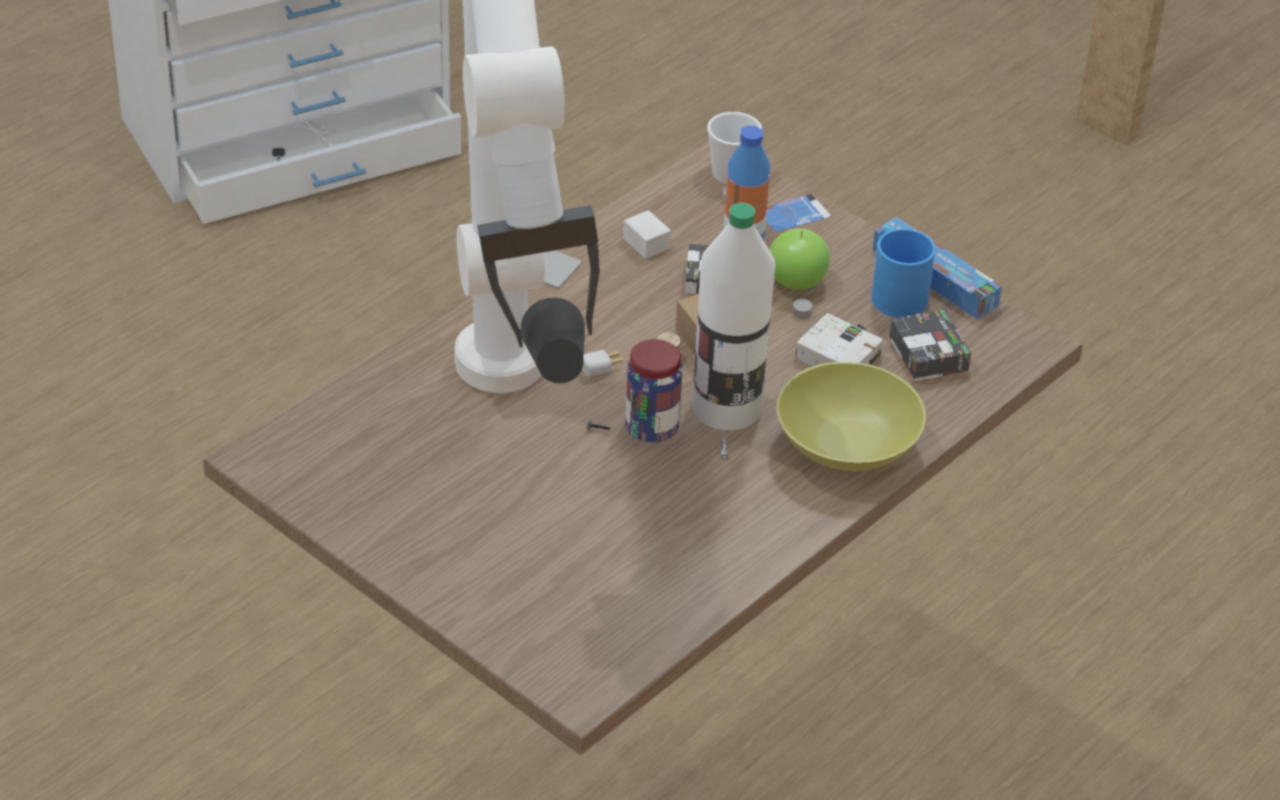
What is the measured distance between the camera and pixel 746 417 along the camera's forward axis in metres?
3.37

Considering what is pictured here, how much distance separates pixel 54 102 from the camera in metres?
5.41

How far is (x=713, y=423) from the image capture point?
3376 mm

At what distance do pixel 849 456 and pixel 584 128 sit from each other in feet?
7.16

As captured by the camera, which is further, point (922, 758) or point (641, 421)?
point (922, 758)

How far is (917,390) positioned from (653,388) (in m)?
0.37

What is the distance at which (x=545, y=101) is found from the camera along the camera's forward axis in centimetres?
286.3

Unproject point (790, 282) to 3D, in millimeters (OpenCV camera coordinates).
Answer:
(196, -153, 3552)

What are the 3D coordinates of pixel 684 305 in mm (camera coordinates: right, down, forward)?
(57, -121, 3476)

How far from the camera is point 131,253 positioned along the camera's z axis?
199.43 inches

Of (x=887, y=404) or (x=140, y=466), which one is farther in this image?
(x=140, y=466)

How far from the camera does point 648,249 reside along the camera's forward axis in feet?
11.86

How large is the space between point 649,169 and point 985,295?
1.86 m

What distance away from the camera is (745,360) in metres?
3.31

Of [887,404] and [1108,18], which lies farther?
[1108,18]

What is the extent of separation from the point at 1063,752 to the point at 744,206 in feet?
4.59

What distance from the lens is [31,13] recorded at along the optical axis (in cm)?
563.3
